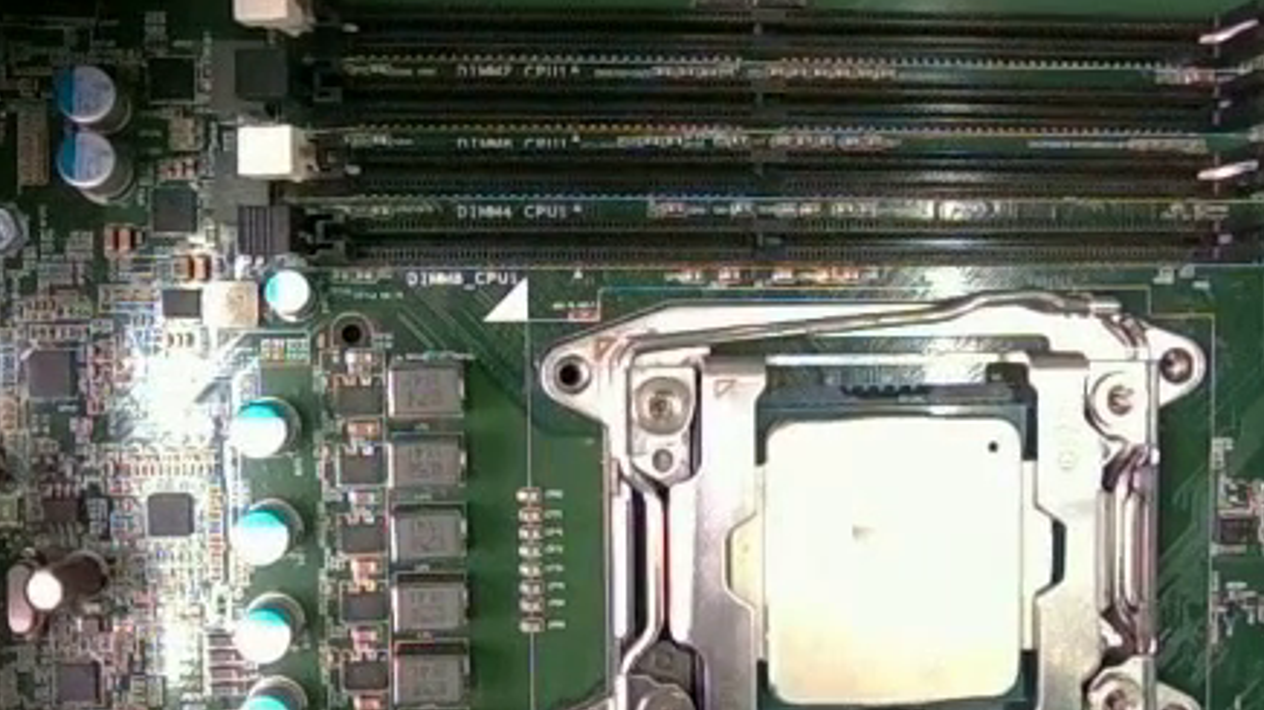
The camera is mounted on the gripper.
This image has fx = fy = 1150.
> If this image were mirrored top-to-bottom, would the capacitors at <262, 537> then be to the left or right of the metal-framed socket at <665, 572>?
left
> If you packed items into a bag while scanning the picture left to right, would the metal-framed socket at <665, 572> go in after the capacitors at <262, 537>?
yes
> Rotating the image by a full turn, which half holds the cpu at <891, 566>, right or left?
right
